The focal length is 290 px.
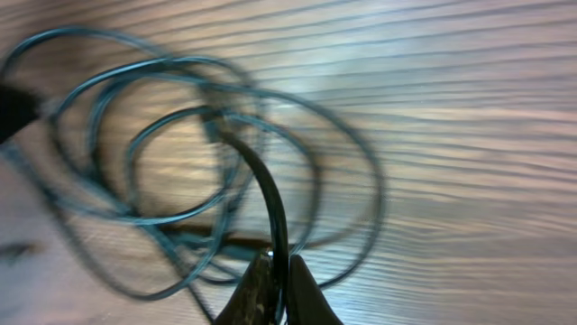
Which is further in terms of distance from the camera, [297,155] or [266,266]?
[297,155]

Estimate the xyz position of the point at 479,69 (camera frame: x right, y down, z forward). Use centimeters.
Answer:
(10.6, -5.1, 16.0)

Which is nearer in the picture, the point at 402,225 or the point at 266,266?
the point at 266,266

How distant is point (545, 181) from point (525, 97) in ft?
0.161

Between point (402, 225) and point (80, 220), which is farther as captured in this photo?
point (80, 220)

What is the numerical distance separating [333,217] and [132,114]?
149 millimetres

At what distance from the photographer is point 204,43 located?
181mm

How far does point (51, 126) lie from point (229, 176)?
0.444ft

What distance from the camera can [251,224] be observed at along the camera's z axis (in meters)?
0.195

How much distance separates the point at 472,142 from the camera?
16.6 cm

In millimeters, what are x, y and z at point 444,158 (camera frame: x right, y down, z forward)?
(92, -1, 170)

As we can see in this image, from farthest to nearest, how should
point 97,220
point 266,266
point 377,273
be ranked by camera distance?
1. point 97,220
2. point 377,273
3. point 266,266

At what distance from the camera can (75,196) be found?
0.213m

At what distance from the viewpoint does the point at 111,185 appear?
207 mm

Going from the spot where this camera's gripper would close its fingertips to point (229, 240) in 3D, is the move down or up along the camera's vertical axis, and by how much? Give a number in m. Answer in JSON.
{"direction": "down", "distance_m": 0.019}

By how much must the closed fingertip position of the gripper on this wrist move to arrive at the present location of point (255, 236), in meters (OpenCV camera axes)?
(-0.020, 0.016, 0.101)

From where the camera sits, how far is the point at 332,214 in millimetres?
186

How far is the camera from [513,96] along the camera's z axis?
0.159 m

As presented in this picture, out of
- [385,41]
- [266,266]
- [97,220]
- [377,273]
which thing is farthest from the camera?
[97,220]

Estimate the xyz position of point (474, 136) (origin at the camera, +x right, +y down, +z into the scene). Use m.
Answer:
(0.107, -0.014, 0.165)

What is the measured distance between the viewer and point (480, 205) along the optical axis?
171 mm

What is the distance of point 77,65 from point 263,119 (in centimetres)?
13.3

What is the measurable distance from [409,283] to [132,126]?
0.209 m

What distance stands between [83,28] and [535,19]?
26.7 centimetres

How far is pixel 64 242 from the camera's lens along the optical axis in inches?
8.70

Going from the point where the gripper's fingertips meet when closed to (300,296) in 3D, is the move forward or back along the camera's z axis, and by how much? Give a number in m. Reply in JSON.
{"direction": "back", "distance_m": 0.029}

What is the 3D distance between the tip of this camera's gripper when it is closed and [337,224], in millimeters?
97
